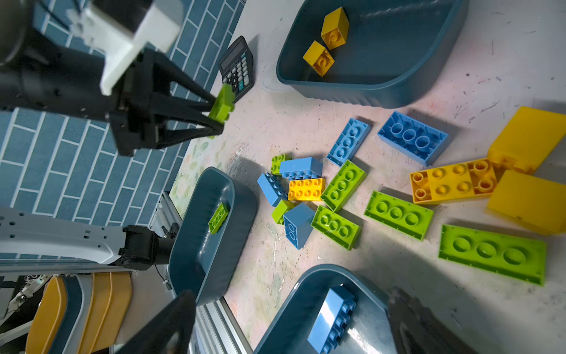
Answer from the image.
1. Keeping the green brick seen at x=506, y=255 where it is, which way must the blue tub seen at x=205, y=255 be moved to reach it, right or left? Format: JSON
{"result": "right"}
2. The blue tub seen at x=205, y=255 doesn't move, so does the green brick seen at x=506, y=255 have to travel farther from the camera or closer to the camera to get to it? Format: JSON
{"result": "farther"}
